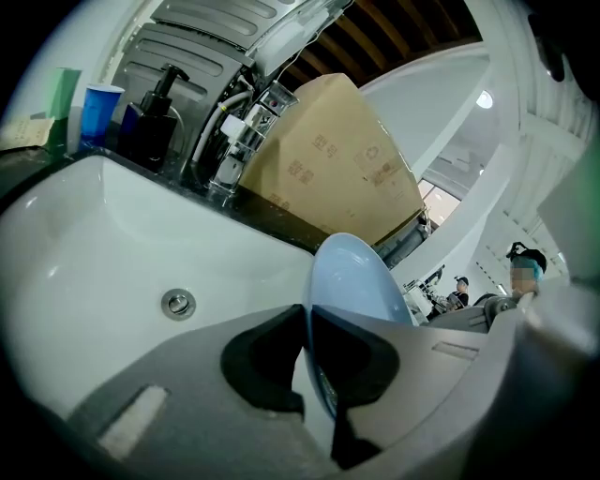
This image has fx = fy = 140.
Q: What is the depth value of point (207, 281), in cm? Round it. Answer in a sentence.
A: From where the picture was taken, point (207, 281) is about 22 cm away.
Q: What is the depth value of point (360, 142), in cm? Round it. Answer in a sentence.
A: From where the picture was taken, point (360, 142) is about 26 cm away.
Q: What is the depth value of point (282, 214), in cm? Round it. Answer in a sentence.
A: From where the picture was taken, point (282, 214) is about 31 cm away.
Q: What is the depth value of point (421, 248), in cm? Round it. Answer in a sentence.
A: From where the picture was taken, point (421, 248) is about 110 cm away.
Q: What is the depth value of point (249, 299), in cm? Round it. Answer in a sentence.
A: From where the picture was taken, point (249, 299) is about 25 cm away.
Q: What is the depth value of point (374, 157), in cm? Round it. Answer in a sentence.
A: From where the picture was taken, point (374, 157) is about 28 cm away.
